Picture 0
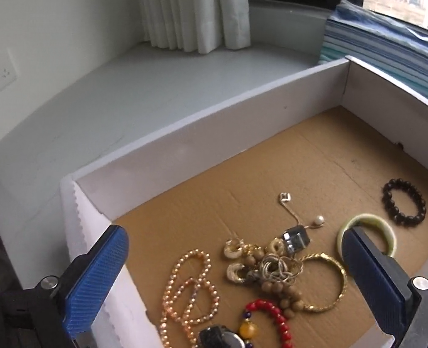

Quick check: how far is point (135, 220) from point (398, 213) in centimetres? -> 34.0
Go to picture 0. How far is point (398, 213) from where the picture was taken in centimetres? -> 26.7
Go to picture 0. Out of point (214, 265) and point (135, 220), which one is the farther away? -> point (135, 220)
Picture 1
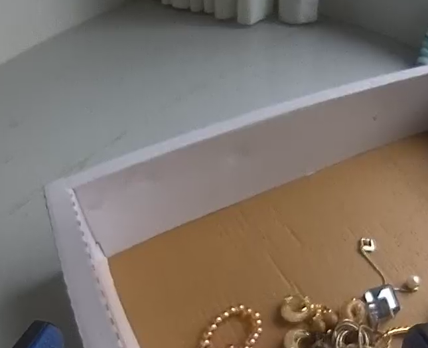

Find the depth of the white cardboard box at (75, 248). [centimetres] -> 23.4
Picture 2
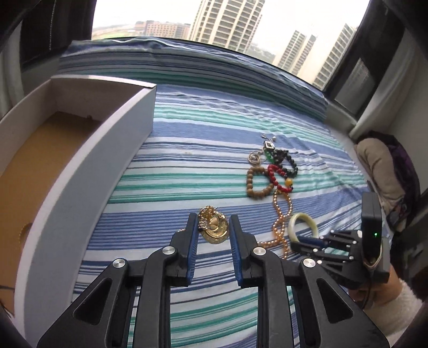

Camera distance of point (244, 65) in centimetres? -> 47.4
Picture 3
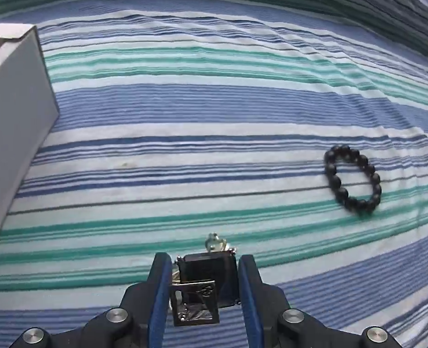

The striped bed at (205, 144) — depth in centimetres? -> 24.6
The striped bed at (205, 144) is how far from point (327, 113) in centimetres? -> 15.8
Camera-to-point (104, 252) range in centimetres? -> 18.5
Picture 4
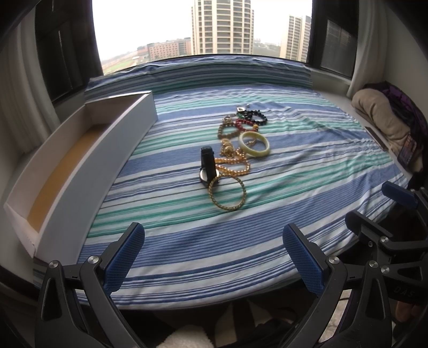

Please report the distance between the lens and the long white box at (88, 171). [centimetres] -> 23.9
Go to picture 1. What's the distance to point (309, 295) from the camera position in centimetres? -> 30.8
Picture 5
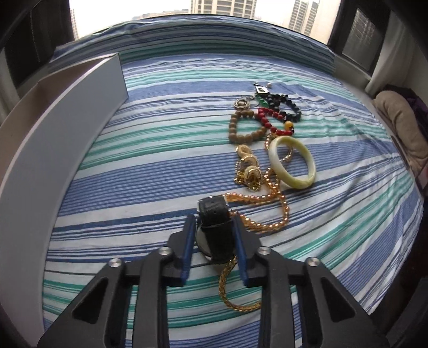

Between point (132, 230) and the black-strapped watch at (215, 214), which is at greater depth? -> point (132, 230)
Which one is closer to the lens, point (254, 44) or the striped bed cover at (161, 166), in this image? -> striped bed cover at (161, 166)
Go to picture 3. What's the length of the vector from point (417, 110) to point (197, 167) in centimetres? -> 39.8
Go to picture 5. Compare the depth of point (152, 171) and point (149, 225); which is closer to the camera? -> point (149, 225)
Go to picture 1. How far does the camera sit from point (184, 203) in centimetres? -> 34.9
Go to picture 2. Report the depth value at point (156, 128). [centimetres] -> 31.4
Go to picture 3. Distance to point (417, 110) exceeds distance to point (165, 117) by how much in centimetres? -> 12.3
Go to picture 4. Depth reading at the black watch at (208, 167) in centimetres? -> 28.5
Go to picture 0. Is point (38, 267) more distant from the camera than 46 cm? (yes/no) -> no
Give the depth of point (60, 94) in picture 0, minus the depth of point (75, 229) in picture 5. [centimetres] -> 47.5
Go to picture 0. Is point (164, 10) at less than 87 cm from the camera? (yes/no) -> yes
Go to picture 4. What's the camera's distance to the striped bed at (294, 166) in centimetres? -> 34.3
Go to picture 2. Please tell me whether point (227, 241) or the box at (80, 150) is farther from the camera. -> point (227, 241)
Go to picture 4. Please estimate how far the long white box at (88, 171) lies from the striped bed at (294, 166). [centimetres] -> 42.5
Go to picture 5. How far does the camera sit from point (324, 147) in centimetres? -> 23.9
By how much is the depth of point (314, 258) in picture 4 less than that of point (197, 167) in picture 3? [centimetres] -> 16.5
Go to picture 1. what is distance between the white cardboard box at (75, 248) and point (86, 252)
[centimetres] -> 0.8
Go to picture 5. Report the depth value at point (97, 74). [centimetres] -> 16.0
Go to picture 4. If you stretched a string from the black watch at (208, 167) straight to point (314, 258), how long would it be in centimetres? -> 23.3
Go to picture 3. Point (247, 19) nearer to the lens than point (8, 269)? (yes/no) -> no
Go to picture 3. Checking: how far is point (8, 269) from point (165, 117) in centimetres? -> 18.7
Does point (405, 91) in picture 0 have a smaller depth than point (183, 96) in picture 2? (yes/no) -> yes
